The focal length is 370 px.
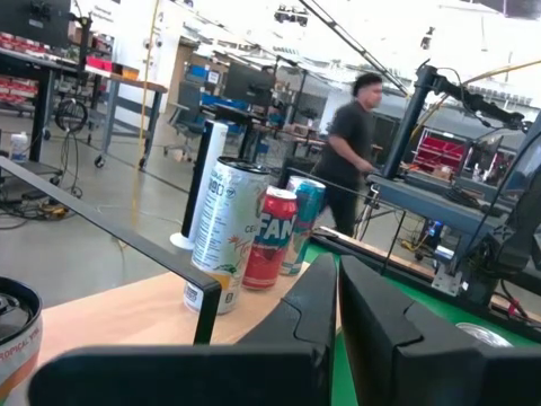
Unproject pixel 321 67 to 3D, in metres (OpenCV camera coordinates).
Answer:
(0.706, -1.845, 4.922)

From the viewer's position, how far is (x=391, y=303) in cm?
7.0

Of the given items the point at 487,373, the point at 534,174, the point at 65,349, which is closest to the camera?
the point at 487,373

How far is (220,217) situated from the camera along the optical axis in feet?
1.118

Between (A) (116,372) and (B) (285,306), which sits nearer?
(A) (116,372)

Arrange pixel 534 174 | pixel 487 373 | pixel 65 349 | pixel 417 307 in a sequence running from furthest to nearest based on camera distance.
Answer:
pixel 534 174
pixel 65 349
pixel 417 307
pixel 487 373

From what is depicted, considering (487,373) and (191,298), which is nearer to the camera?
(487,373)

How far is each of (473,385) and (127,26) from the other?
189.21 inches

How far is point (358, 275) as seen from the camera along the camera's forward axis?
87 millimetres

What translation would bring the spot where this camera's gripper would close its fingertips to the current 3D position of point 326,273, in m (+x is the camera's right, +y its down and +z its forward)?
(-0.007, -0.003, -0.020)

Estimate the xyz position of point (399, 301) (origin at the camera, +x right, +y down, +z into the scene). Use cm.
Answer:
(2.6, 2.0, 7.1)

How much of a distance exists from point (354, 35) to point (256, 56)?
138.2cm

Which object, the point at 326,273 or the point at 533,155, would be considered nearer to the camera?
the point at 326,273

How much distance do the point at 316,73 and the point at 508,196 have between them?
4.658 m

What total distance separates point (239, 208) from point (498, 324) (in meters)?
0.594

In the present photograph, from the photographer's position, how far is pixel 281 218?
418 millimetres

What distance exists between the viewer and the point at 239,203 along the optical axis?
1.115 ft

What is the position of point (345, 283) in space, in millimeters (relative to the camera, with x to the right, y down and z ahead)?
(18, 19, 87)

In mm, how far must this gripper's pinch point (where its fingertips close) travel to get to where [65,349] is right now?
265

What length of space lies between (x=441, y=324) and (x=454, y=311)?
697 mm

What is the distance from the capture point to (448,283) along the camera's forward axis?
70.1 centimetres

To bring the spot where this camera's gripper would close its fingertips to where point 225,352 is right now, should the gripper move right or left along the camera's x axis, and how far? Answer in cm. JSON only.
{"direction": "left", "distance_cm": 2.5}

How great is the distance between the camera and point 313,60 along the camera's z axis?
4.911m

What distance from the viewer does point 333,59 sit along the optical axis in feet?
15.754

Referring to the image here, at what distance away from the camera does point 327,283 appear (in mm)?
82

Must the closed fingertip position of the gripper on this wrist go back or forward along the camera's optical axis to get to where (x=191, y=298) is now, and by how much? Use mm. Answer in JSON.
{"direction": "forward", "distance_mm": 268}
